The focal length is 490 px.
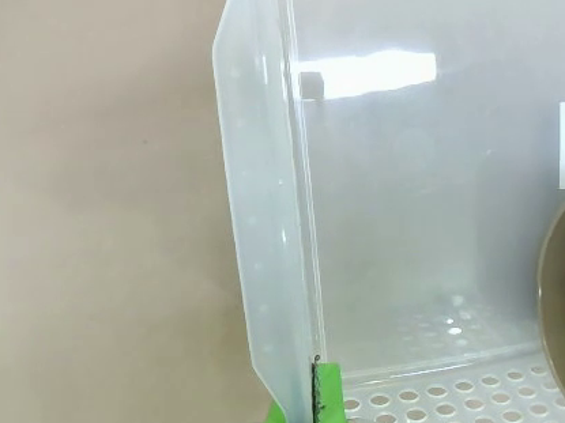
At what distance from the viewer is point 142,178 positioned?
198 mm

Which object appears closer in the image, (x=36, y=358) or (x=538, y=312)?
(x=538, y=312)

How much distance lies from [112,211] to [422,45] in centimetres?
14.3

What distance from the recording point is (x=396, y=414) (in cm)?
18.0

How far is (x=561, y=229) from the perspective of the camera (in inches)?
7.02

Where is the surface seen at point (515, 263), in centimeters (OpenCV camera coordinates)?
(10.1, 2.1, 19.6)

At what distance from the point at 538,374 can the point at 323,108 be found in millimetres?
144

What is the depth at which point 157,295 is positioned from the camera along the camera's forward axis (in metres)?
0.208

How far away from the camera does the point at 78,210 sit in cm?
20.2

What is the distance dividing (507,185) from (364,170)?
6.1cm

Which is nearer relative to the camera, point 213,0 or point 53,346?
point 213,0

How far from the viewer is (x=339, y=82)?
18.1cm

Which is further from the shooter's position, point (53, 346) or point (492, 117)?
point (53, 346)

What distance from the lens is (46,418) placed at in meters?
0.225

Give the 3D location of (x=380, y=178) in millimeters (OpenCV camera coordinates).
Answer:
(38, -13, 188)

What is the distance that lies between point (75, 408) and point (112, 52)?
0.564 ft

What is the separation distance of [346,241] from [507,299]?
79 millimetres

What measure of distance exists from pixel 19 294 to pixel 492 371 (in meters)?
0.223

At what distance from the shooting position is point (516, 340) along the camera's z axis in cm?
20.3

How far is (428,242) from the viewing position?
0.193 meters

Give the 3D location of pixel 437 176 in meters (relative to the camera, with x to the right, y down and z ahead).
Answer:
(0.061, -0.014, 0.187)
